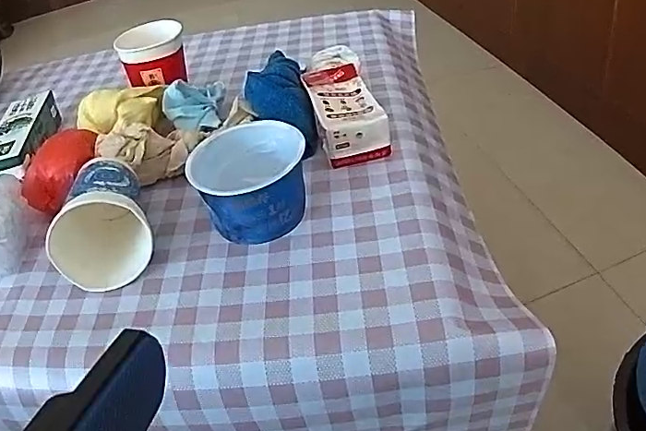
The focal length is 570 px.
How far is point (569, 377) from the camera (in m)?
0.773
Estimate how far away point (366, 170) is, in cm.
43.6
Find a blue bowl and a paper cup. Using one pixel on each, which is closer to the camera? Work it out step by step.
Blue bowl: at (247, 169), depth ≈ 39.1 cm
Paper cup: at (150, 52), depth ≈ 47.9 cm
Compare the depths: 39.1 < 47.9
Closer to the camera: blue bowl
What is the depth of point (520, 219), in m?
1.065
